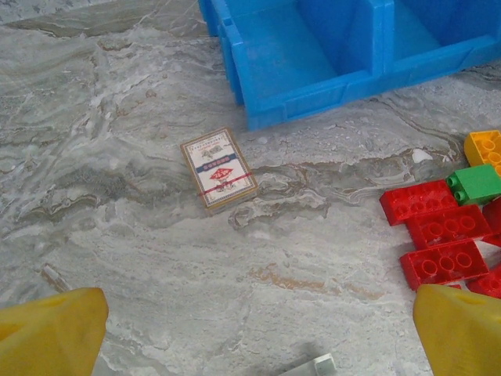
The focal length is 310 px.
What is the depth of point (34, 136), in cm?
38.5
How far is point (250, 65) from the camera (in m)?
0.41
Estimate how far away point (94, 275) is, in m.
0.30
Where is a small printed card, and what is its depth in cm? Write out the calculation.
Pixel: (225, 179)
Opposite edges: (195, 180), (244, 159)
Apparent size = sqrt((244 - 195)^2 + (180 - 159)^2) = 53 px
Real size ≈ 5.6 cm
Depth = focal length * real size / apparent size = 310 * 5.6 / 53 = 32.8 cm
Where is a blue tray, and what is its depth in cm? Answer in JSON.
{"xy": [301, 58], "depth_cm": 41.6}
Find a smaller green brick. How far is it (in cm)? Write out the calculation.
Pixel: (475, 184)
Opposite edges: (470, 168), (478, 204)
Apparent size = sqrt((478 - 470)^2 + (204 - 168)^2) = 37 px
Real size ≈ 3.5 cm
Depth = focal length * real size / apparent size = 310 * 3.5 / 37 = 29.3 cm
